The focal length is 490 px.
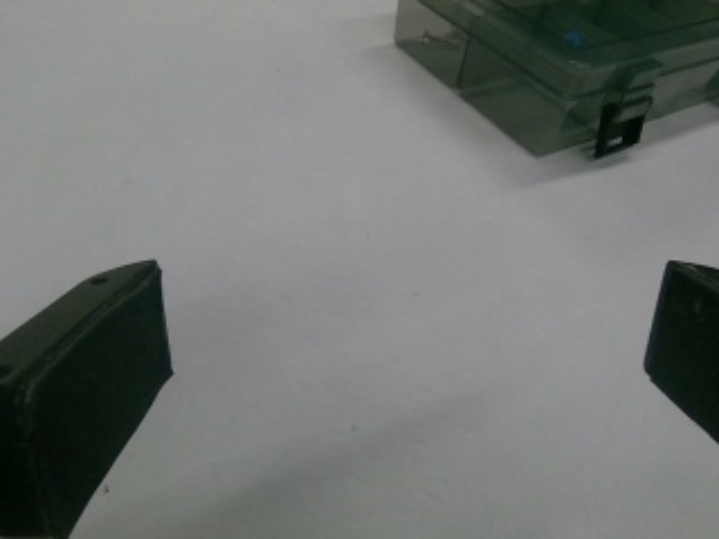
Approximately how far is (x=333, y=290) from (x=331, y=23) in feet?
0.699

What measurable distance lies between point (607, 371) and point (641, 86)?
144mm

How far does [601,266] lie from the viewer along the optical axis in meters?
0.189

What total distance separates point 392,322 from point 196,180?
10.2 cm

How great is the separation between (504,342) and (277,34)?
0.758 feet

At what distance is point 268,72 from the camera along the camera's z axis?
0.857 ft

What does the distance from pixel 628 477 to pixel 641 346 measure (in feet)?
0.157

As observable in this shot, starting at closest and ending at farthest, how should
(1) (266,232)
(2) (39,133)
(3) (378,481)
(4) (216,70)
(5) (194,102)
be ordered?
(3) (378,481), (1) (266,232), (2) (39,133), (5) (194,102), (4) (216,70)

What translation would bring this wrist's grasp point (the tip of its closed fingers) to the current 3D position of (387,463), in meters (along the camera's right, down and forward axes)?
(-0.001, 0.052, 0.022)

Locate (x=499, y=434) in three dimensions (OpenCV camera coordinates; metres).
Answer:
(0.041, 0.048, 0.142)

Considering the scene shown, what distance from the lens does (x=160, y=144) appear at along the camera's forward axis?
0.700 feet

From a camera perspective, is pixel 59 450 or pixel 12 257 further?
pixel 12 257

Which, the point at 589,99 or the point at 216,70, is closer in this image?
the point at 589,99

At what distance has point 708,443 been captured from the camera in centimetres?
14.6

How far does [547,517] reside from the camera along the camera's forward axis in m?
0.128

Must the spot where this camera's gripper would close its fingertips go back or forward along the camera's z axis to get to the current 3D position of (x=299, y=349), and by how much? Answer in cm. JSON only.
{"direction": "forward", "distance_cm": 4.3}

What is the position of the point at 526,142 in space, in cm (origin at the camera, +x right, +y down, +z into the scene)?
(8.0, -6.1, 23.4)

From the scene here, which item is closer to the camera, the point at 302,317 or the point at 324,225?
the point at 302,317

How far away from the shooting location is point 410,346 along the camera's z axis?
15.8 cm

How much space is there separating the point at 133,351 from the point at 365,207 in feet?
0.435

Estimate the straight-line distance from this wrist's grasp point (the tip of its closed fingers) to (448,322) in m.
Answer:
0.060

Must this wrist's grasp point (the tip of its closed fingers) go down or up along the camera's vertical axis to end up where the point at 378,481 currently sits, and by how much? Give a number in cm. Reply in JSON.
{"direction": "down", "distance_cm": 5.5}

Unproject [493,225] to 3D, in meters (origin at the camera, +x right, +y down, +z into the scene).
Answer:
(0.054, -0.018, 0.198)

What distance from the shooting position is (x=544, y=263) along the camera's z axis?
187mm

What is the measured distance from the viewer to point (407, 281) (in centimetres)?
17.5

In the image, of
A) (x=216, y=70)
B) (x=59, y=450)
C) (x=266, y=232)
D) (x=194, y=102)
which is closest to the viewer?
(x=59, y=450)

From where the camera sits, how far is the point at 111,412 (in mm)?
72
